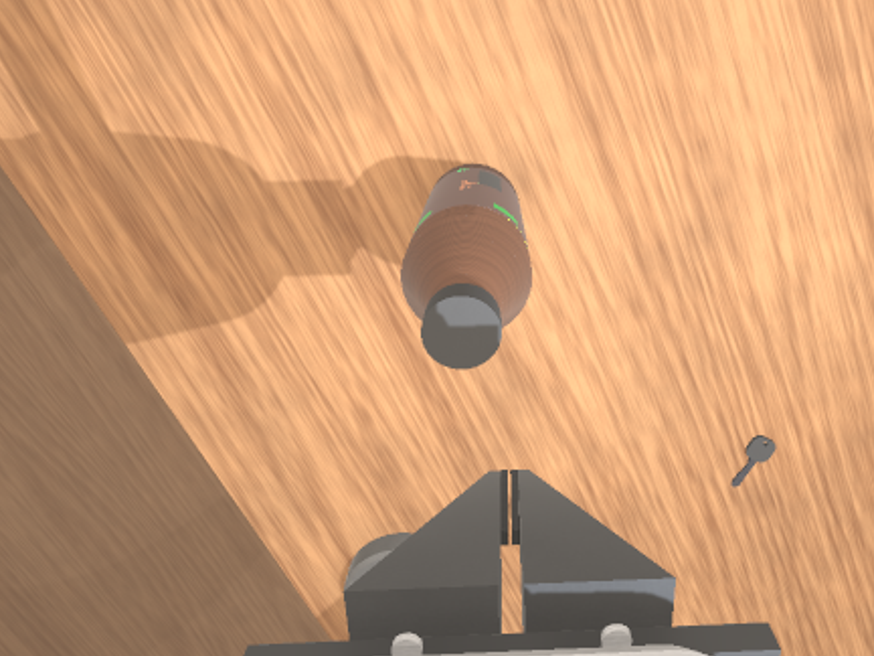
Question: Up or down in my own frame, to aim at the bottle at (468, 264)?
A) down
B) up
Answer: B) up

Question: Where's the bottle at (468, 264) relative to the claw, left or right?
A) left
B) right
Answer: A) left

Question: Where is the key at (755, 454) left-right relative to the gripper fingers, and how far?
A) 19.5cm to the right
B) 19.5cm to the left
Answer: A) 19.5cm to the right

Question: How much farther forward along the gripper's pointing direction is the bottle at (468, 264) than the fingertips?
A) 10.4cm
B) 21.9cm
C) 5.0cm
D) 2.4cm
Answer: A) 10.4cm

